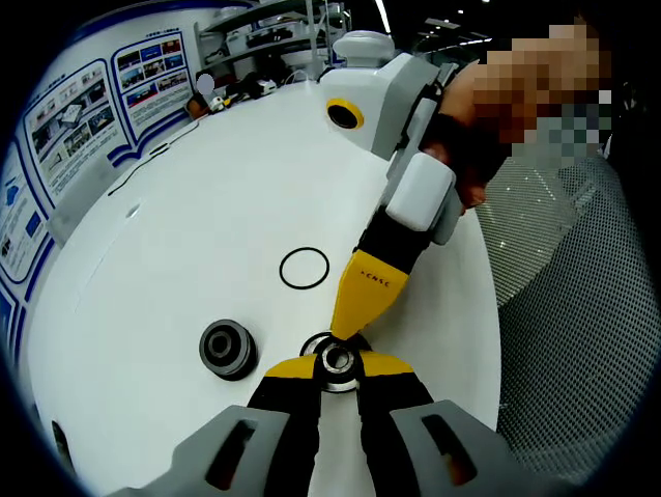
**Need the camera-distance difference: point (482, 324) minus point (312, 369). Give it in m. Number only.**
0.050

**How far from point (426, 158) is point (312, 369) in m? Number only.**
0.103

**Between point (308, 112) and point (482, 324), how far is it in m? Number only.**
0.615

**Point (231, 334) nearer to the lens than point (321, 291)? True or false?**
true

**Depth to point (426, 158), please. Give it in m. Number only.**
0.081

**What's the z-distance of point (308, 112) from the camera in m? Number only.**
0.528

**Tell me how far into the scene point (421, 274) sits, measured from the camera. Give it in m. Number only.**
0.173

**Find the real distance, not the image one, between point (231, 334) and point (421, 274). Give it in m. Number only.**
0.154

